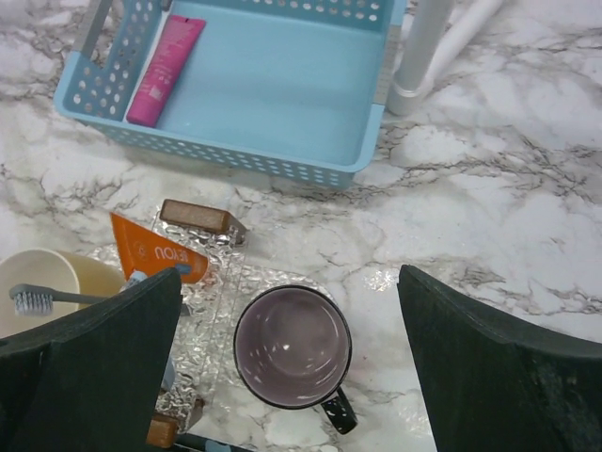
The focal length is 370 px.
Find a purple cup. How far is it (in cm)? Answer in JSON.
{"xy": [292, 336], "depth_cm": 35.1}
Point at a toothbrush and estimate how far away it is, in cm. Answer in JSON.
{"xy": [34, 300], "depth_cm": 19.4}
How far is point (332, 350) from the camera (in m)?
0.343
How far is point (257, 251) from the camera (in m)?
0.380
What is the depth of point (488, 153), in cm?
38.5
